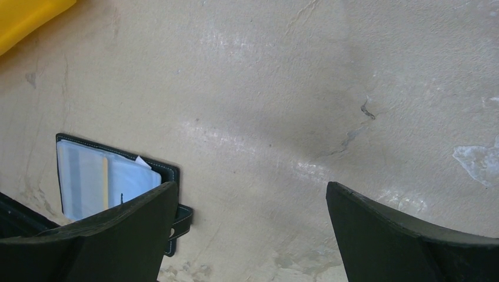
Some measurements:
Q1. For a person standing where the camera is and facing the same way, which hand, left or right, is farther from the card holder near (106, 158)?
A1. Right

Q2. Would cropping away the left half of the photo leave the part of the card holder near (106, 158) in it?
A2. No

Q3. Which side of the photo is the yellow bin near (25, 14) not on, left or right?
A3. Right

